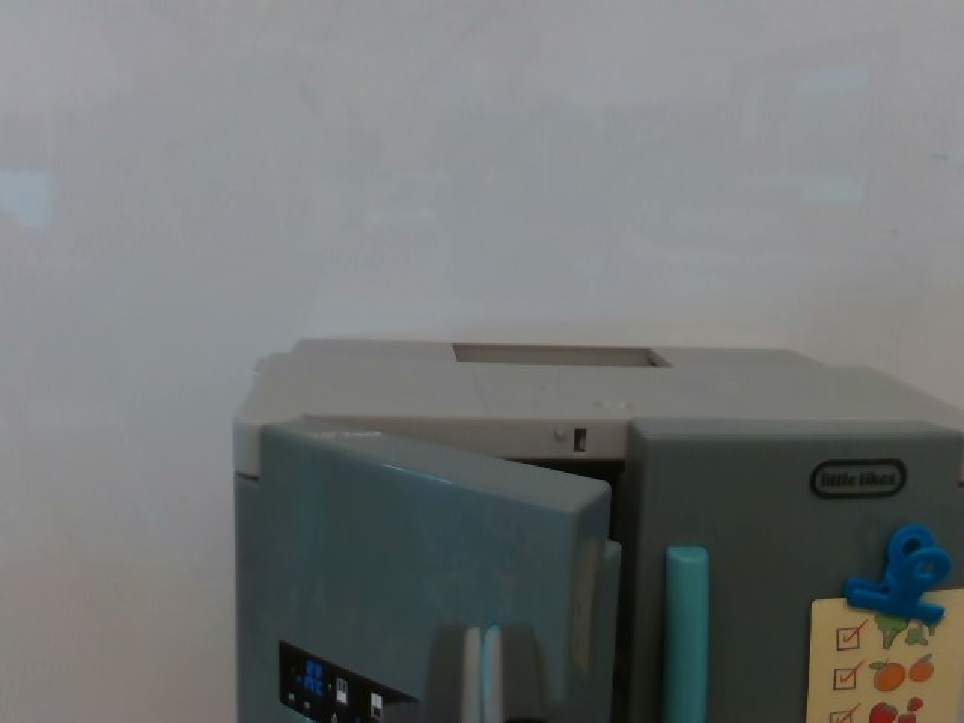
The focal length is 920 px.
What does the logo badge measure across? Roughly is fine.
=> 2 cm
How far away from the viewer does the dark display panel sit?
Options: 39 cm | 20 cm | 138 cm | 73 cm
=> 39 cm
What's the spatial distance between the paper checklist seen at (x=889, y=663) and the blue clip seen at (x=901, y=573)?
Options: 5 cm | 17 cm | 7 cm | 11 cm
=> 5 cm
